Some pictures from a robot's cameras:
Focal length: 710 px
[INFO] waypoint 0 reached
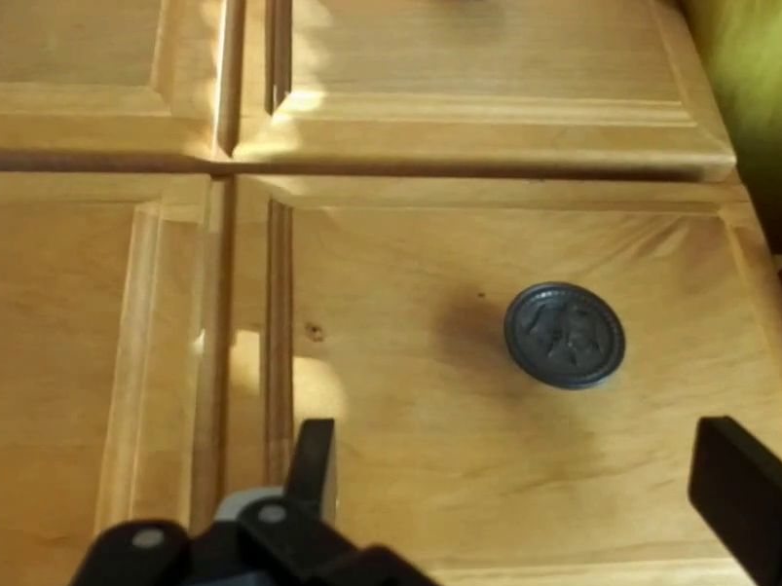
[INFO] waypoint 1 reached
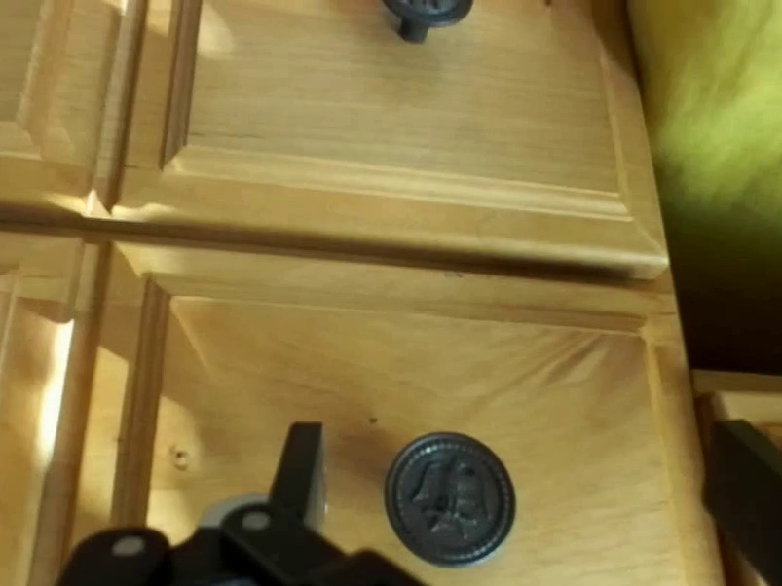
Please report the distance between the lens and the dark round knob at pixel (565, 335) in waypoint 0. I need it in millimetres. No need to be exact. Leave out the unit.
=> 180
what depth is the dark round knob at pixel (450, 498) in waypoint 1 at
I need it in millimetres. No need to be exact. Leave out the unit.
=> 163
